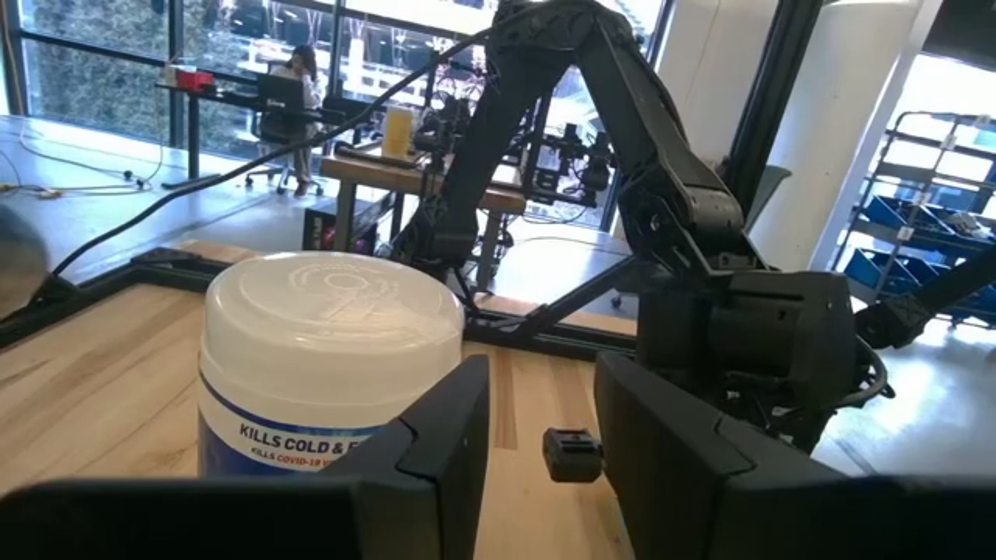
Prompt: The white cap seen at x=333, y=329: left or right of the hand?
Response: left

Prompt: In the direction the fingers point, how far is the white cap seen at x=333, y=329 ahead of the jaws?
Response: 6.6 centimetres

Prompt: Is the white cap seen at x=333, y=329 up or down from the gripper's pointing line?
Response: down

